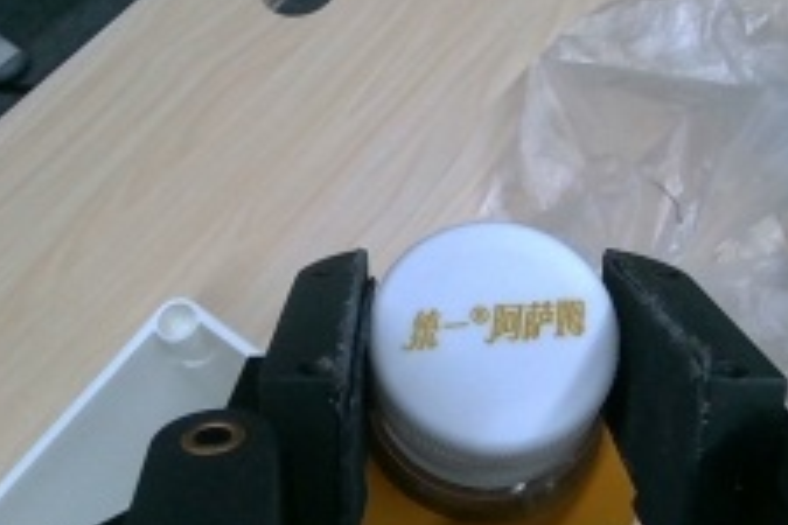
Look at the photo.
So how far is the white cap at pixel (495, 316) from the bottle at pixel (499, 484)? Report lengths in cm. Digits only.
1.9
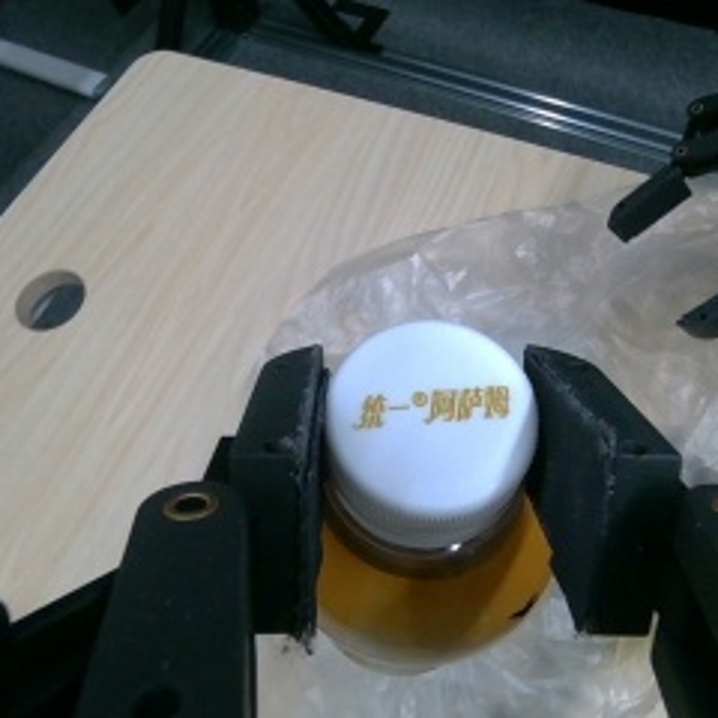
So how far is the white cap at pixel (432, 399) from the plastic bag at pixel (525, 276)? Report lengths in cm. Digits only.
32.1
